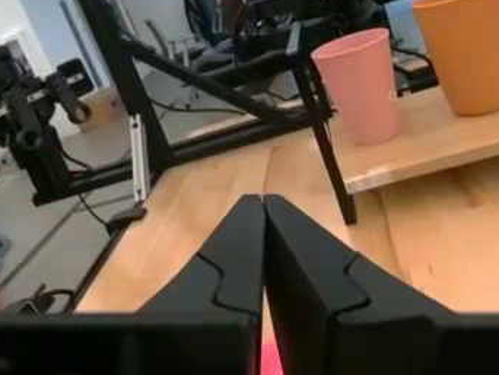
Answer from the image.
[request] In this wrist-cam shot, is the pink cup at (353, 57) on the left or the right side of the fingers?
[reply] My answer: right.
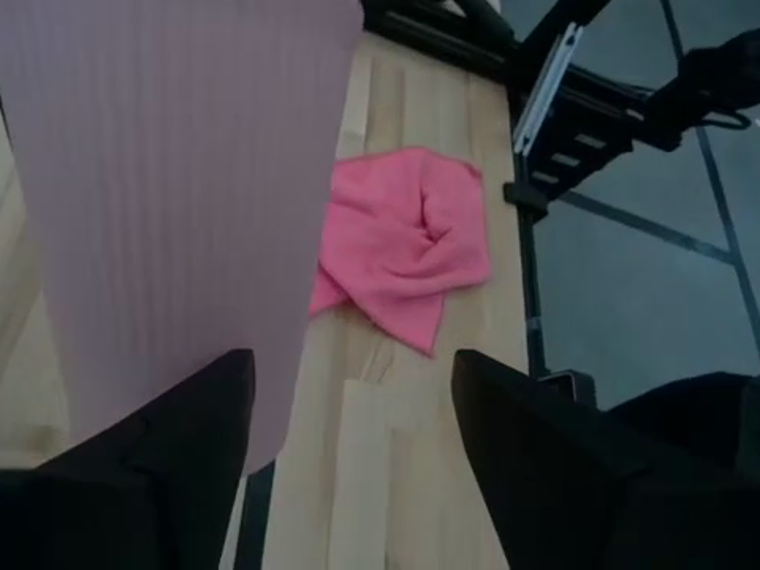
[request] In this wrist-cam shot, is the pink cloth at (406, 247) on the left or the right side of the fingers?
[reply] My answer: right.
